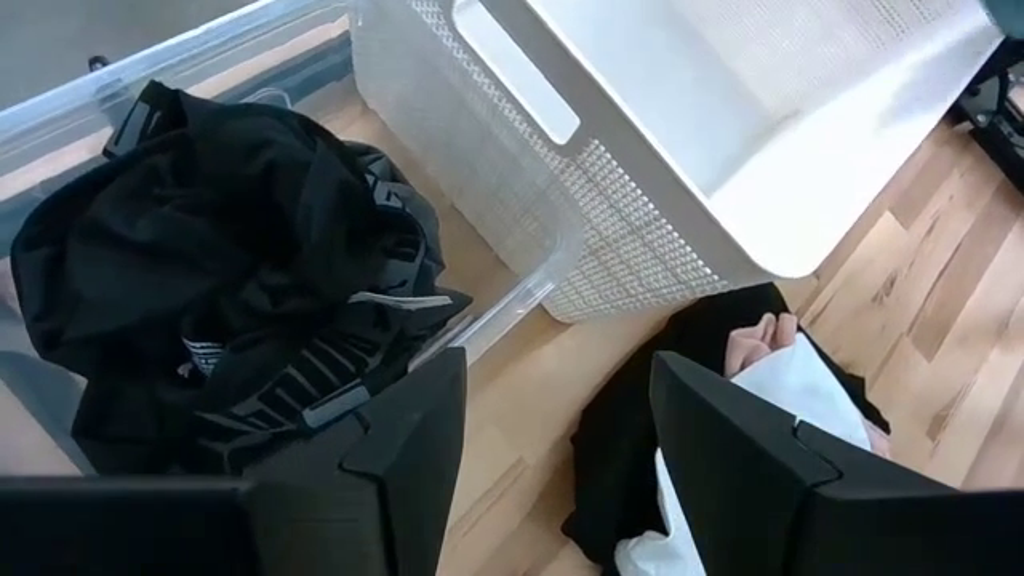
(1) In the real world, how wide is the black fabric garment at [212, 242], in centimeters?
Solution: 14.6cm
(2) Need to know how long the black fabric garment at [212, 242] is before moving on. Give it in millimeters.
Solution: 211mm
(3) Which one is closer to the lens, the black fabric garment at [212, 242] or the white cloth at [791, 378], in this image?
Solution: the black fabric garment
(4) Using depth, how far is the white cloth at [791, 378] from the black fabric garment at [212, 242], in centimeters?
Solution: 36.8cm
